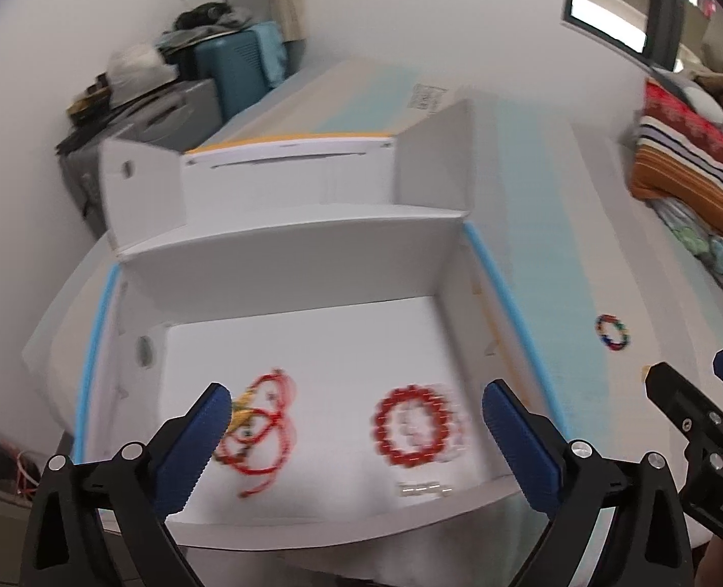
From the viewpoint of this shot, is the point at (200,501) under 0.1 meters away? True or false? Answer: False
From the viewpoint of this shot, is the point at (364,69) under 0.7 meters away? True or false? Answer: False
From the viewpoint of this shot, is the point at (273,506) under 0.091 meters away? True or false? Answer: False
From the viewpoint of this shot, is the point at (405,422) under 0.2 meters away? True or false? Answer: False
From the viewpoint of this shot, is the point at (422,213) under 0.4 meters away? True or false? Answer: True
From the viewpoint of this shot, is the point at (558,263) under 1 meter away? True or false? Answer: True
